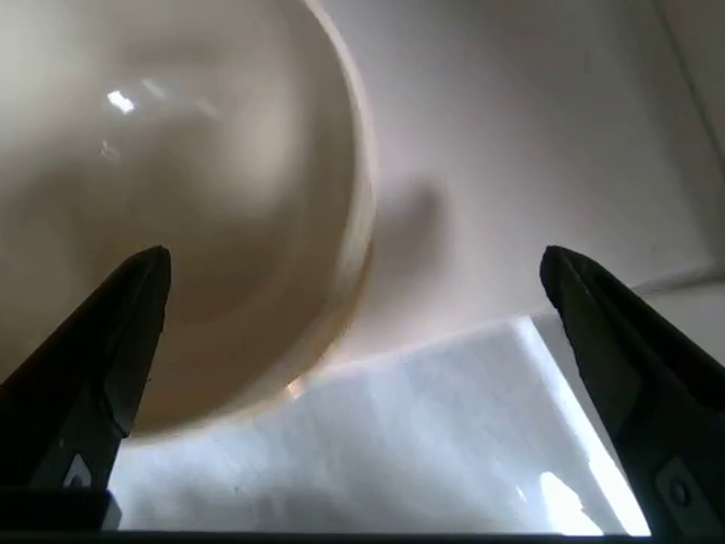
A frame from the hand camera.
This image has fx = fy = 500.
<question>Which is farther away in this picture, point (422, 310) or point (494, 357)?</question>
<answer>Point (494, 357).</answer>
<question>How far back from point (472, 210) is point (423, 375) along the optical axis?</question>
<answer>Approximately 5.1 inches.</answer>
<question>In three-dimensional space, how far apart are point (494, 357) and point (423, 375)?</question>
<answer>Approximately 3.3 inches.</answer>
